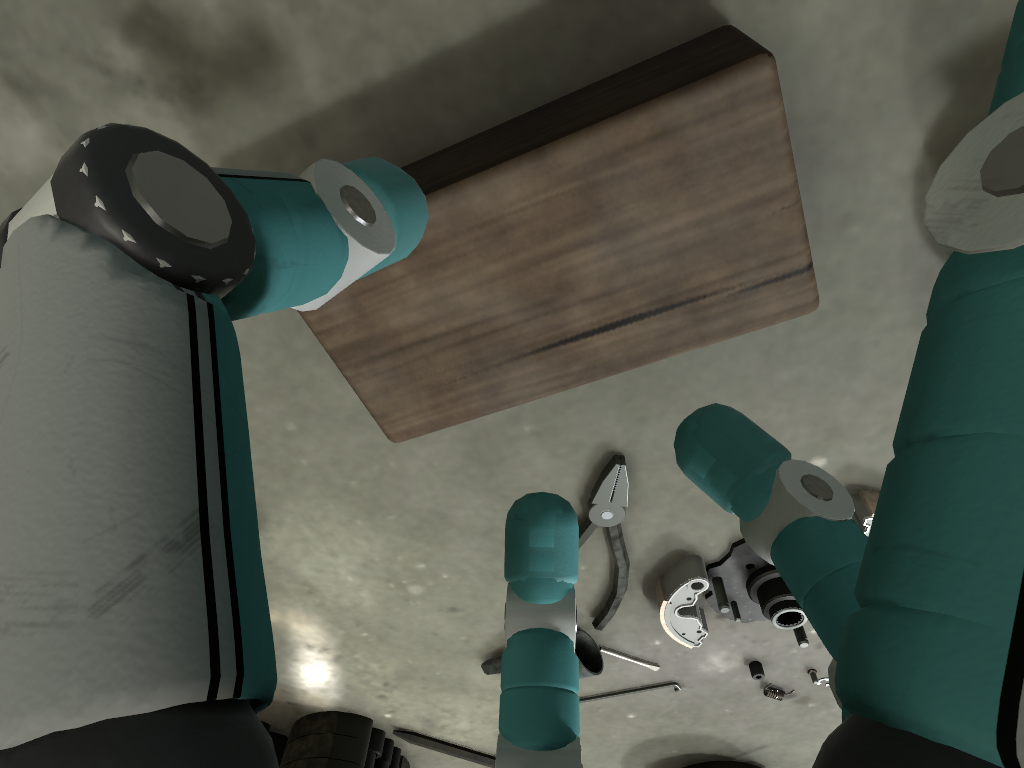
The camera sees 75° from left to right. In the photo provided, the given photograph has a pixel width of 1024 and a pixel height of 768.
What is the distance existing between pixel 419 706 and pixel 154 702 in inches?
23.75

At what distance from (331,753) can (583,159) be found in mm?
541

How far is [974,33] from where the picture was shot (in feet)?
0.84

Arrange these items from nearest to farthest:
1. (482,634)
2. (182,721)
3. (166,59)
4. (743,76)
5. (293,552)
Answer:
(182,721) < (743,76) < (166,59) < (293,552) < (482,634)

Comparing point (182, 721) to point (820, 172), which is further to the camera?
point (820, 172)

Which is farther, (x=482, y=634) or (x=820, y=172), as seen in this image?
(x=482, y=634)

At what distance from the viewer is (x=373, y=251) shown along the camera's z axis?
0.09 metres

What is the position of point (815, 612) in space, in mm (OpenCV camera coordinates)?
(54, 41, 119)

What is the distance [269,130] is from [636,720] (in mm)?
542

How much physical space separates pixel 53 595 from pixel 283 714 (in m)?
0.65

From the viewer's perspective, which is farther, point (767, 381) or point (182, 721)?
point (767, 381)

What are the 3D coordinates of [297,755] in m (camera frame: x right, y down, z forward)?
(-0.183, 0.317, 0.566)

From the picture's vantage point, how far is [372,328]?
27.8 cm

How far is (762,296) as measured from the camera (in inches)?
10.31

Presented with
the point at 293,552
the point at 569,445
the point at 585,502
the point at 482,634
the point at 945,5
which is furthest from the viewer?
the point at 482,634

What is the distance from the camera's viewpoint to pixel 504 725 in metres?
0.14

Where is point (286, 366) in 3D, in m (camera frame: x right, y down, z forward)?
(-0.124, -0.010, 0.366)

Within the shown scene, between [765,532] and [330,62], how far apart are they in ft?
0.81

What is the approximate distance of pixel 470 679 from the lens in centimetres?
55.0

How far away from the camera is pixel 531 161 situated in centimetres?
23.4

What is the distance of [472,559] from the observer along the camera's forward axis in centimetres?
45.8

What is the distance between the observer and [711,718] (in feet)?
1.88

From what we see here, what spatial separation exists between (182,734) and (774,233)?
0.25 meters
